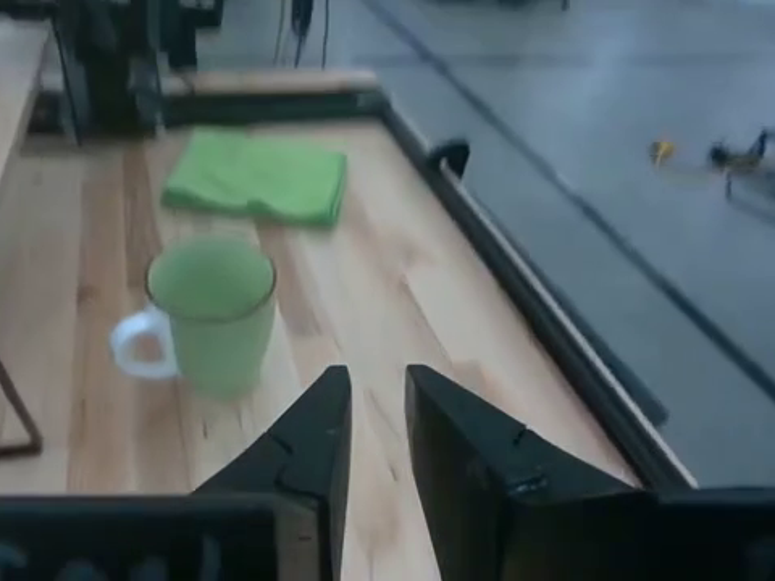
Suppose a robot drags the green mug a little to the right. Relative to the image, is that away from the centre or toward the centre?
toward the centre
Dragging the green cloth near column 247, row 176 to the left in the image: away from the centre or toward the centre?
away from the centre
